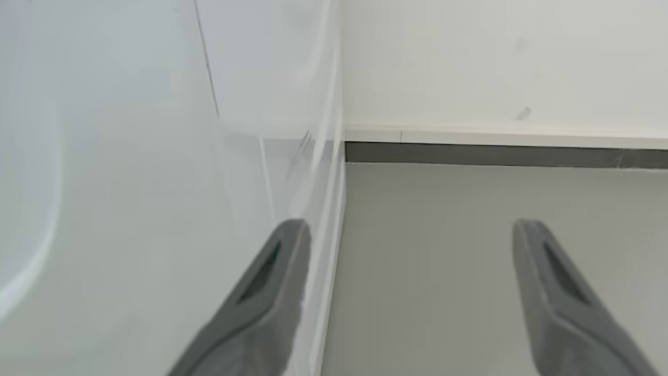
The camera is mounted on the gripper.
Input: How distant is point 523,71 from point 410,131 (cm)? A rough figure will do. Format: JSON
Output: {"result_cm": 21}
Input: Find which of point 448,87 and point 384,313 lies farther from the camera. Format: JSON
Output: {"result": "point 448,87"}
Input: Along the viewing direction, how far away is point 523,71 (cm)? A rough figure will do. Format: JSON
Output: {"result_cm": 80}
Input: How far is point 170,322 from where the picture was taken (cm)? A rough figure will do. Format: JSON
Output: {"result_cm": 32}
